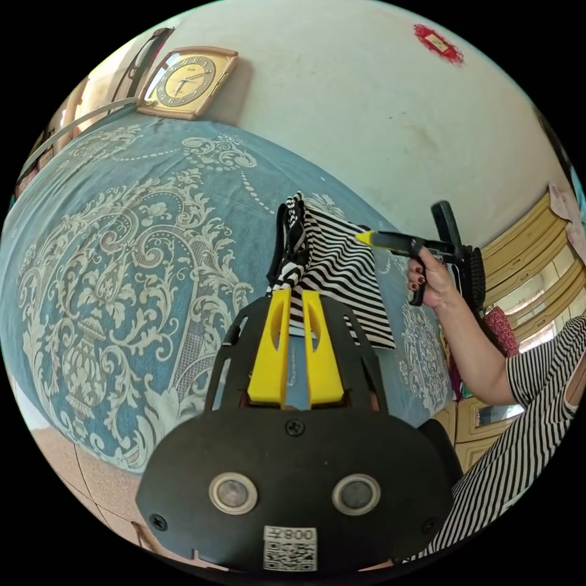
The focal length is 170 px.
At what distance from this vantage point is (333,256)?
35.6cm

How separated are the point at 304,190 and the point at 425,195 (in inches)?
32.44

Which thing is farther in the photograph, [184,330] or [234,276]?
[234,276]

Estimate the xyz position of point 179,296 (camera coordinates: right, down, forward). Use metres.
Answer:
(-0.141, -0.002, 0.182)

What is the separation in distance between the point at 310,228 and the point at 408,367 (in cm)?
42.2

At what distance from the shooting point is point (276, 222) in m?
0.326

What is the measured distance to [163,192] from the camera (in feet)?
0.739

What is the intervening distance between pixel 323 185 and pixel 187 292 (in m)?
0.626

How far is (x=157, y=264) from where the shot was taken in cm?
18.1

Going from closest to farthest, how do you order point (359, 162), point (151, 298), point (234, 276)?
1. point (151, 298)
2. point (234, 276)
3. point (359, 162)

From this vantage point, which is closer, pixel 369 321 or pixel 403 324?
pixel 369 321

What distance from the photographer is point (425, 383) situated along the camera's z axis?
14.97 inches

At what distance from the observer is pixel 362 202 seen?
75.1cm

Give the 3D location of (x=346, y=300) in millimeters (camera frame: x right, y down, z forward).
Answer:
(102, 4, 329)

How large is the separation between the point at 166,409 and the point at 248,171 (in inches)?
20.57

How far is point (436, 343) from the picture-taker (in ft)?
1.791

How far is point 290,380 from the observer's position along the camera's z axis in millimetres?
211

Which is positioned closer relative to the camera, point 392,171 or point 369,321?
point 369,321

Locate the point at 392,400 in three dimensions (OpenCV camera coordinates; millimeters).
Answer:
(202, 212, 285)

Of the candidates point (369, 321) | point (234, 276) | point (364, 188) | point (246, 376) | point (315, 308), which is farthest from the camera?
point (364, 188)

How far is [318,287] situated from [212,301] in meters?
0.178

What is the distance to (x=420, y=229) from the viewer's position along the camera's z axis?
0.939 m

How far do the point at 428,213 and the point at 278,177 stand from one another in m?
1.003
